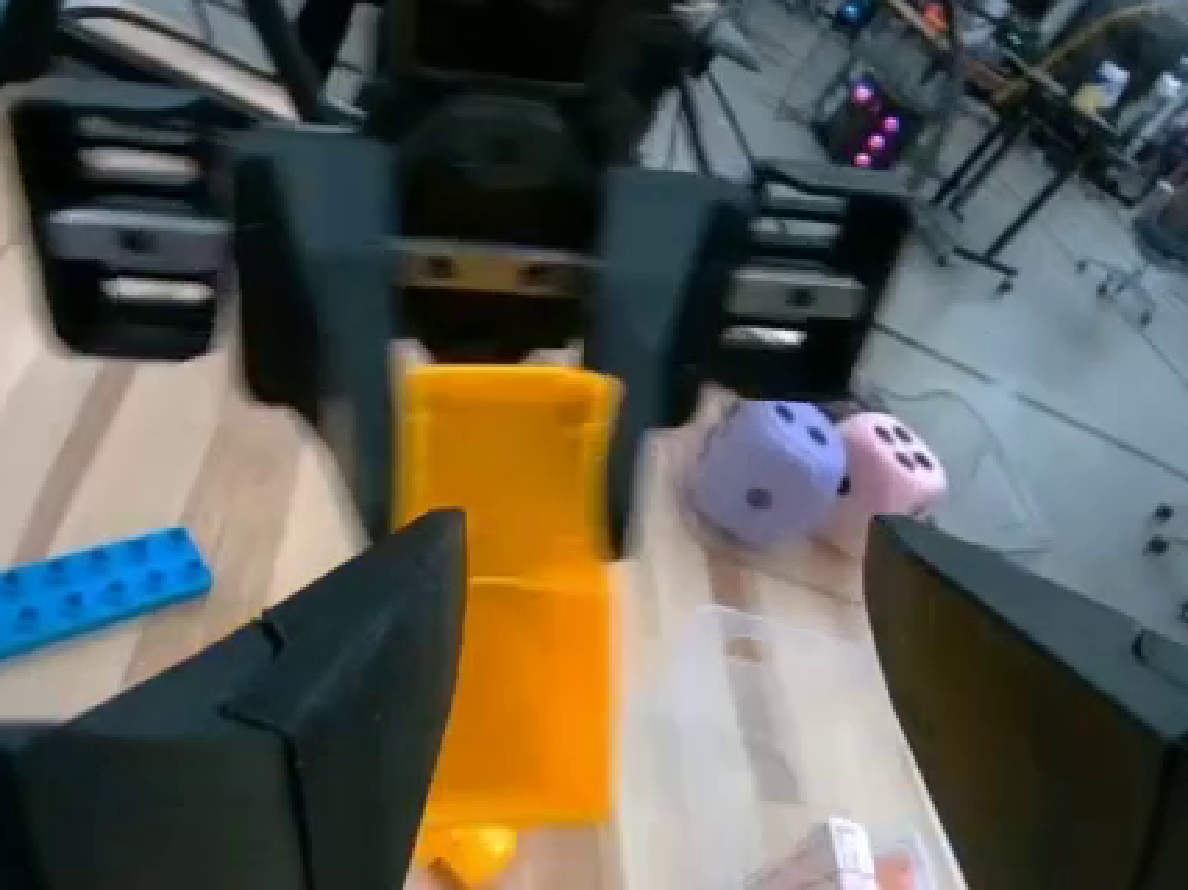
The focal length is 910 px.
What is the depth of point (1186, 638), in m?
3.112
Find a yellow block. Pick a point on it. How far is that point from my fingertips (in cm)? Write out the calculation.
Where the fingertips would meet: pixel (671, 547), depth ≈ 10.9 cm
Yellow block: pixel (507, 426), depth ≈ 13.5 cm
Forward = object depth - fingertip depth = 13.5 - 10.9 = 2.6 cm
Right of the fingertips ≈ -2.2 cm
Down from the fingertips ≈ -1.4 cm
Distance = √(forward² + right² + down²) = √(2.6² + (-2.2)² + (-1.4)²) = 3.7 cm
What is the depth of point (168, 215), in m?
0.182
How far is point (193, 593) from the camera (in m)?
0.381
